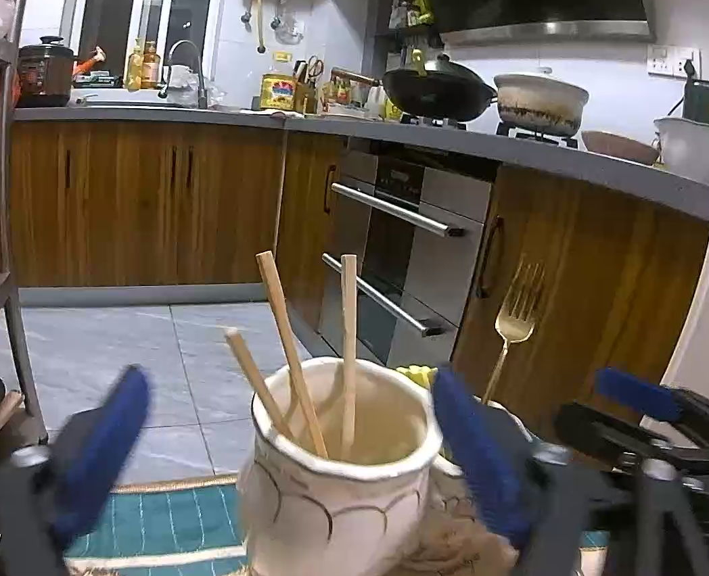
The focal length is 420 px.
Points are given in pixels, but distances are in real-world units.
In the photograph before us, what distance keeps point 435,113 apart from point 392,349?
2.269 feet

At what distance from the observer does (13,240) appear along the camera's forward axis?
1.15 m

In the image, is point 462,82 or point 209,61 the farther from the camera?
point 209,61

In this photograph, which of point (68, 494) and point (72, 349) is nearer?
point (68, 494)

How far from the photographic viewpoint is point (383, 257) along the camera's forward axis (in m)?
1.02

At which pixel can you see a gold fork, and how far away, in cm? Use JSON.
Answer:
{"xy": [512, 334], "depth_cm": 26.9}

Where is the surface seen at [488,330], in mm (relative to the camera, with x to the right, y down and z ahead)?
(246, 78, 733)

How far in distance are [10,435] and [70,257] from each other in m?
0.87

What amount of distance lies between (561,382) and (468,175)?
41.3 cm

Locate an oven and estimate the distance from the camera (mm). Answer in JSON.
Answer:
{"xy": [400, 253], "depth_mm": 958}

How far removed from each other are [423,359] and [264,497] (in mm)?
768

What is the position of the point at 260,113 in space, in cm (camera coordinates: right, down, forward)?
(-33.4, -64.6, 141.9)

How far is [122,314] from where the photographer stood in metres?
1.41

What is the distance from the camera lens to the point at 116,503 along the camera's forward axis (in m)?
0.21

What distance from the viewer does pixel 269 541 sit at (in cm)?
15.5

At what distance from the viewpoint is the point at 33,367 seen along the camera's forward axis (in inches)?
38.86

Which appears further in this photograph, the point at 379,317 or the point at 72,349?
the point at 72,349

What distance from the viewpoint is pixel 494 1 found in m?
1.08

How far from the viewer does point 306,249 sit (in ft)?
4.68
